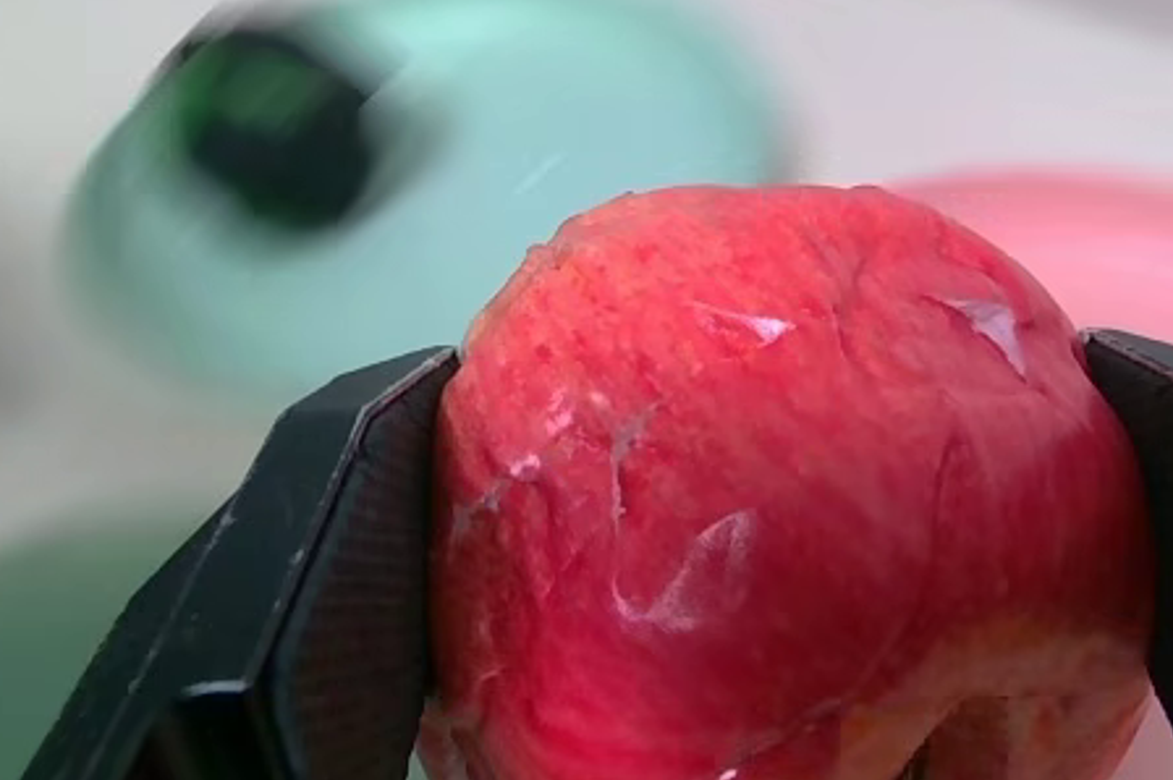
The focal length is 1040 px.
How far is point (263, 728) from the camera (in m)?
0.058
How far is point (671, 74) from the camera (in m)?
0.324
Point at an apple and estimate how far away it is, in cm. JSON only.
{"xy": [792, 582], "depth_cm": 6.8}
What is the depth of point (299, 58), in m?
0.276
